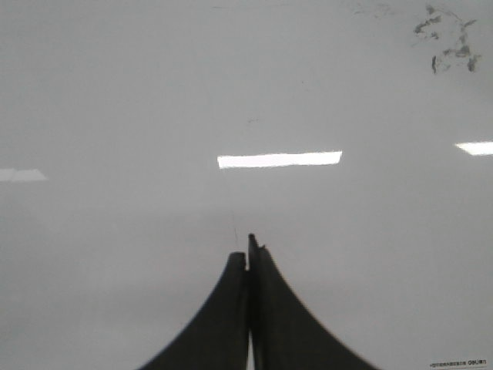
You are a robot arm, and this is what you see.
Estimate the left/right move needed to align the gripper with the board @ 116,92. Report lengths in cm.
Answer: Left 11.2cm
